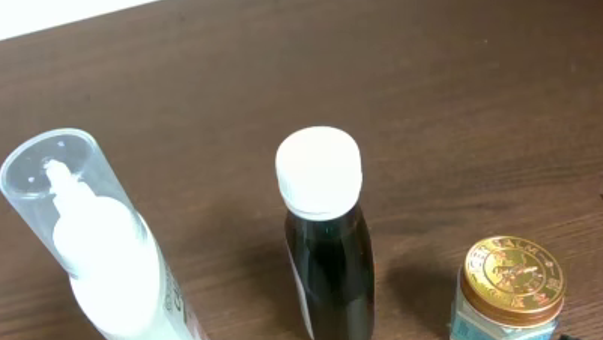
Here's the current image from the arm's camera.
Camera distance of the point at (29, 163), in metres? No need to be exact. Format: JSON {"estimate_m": 0.14}
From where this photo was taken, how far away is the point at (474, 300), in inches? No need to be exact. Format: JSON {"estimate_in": 8}
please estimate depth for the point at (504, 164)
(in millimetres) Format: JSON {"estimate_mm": 315}
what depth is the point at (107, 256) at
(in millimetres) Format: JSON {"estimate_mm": 147}
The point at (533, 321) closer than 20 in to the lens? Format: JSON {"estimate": true}
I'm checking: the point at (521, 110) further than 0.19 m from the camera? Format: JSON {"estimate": true}
